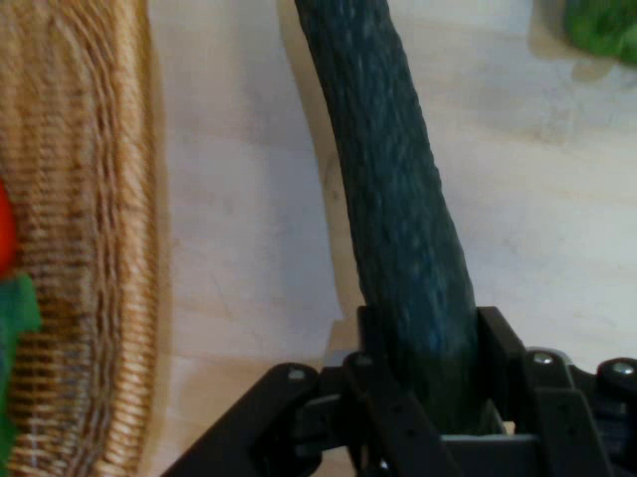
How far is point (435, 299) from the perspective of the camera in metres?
0.160

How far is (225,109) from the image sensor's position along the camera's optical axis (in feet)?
0.856

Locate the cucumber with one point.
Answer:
(398,199)

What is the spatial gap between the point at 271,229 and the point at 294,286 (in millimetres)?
26

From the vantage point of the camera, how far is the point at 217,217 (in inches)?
10.01

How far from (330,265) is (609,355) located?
4.31 inches

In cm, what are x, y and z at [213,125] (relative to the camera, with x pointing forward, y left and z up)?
(26.1, 4.6, 4.9)

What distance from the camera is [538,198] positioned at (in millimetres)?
237

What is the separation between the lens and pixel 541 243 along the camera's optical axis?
23.5cm

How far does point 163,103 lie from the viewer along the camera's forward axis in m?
0.265

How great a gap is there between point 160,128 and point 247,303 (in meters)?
0.086

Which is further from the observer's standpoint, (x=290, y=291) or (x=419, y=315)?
(x=290, y=291)

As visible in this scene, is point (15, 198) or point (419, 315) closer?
point (419, 315)

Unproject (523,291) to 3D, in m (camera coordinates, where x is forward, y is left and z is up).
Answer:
(0.233, -0.078, -0.021)

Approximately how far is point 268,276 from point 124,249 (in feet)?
0.222

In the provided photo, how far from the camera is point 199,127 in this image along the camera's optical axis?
0.261m

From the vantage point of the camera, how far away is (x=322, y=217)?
0.812 ft
